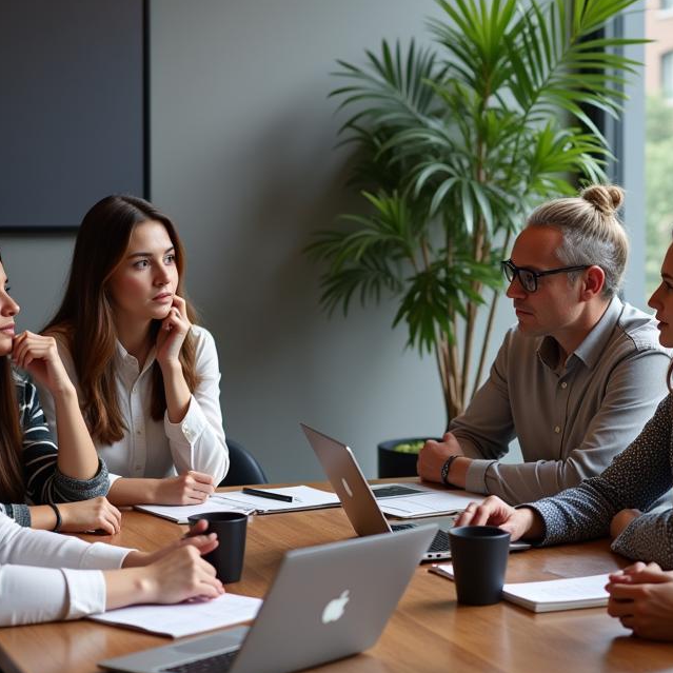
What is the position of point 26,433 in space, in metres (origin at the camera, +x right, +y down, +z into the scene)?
(-0.62, 0.20, 2.69)

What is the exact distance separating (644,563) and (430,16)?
3.31 m

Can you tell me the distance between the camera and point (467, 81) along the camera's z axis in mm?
4519

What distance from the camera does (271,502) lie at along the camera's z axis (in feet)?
8.64

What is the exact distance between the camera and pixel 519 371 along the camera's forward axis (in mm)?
3007

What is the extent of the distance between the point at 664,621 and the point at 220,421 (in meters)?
1.61

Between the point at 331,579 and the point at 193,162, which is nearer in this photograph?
the point at 331,579

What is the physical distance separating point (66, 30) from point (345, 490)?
268 cm

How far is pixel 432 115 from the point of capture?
4.73 metres

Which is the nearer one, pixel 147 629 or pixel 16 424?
pixel 147 629

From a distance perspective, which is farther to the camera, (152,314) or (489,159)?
(489,159)

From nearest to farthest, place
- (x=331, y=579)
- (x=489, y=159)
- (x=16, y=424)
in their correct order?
(x=331, y=579) → (x=16, y=424) → (x=489, y=159)

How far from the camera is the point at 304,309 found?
4721 millimetres

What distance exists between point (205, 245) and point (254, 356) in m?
0.42

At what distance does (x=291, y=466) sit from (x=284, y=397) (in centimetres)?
25

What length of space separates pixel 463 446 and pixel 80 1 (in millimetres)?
2216

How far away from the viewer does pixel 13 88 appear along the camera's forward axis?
4.37 m

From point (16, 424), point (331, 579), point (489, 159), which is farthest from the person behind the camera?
point (489, 159)

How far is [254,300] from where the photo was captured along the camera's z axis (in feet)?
15.3

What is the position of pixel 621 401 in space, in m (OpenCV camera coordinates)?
(0.58, 0.13, 2.69)

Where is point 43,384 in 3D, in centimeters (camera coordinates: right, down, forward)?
(-61, 10, 277)

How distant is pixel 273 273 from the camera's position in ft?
15.3

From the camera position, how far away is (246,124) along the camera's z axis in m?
4.62
